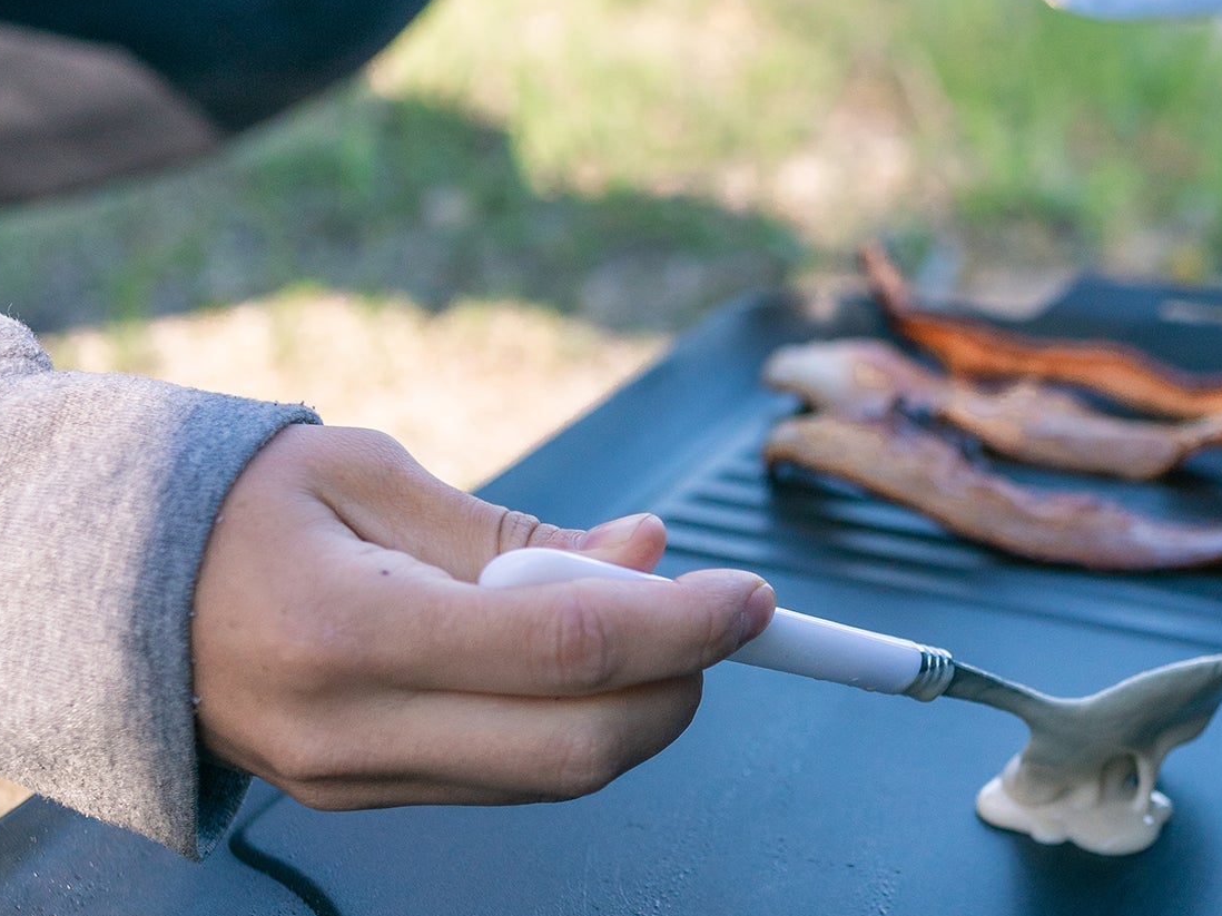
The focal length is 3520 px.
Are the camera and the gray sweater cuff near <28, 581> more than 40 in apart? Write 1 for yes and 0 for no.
0
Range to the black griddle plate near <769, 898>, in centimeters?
71.6 cm.
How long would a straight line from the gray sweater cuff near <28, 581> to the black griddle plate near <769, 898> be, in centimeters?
16.7 cm.
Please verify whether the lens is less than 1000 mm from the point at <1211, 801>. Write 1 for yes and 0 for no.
1
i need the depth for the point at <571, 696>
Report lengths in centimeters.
62.9 cm.
